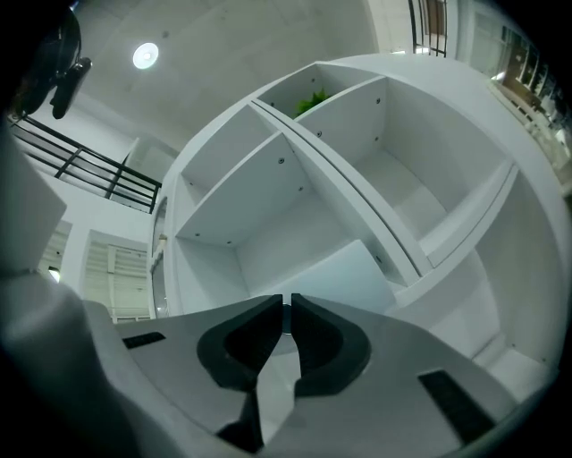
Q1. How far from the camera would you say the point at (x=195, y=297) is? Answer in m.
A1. Somewhere near 0.279 metres.

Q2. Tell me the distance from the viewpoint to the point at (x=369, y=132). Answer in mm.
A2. I'd estimate 293 millimetres.

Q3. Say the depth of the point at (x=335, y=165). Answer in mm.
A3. Maybe 162 millimetres.

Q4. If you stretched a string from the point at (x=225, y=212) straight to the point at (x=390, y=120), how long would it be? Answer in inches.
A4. Straight line: 20.3 inches.

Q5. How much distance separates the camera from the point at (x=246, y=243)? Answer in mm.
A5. 498 millimetres or so.

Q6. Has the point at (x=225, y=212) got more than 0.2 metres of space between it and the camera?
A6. Yes

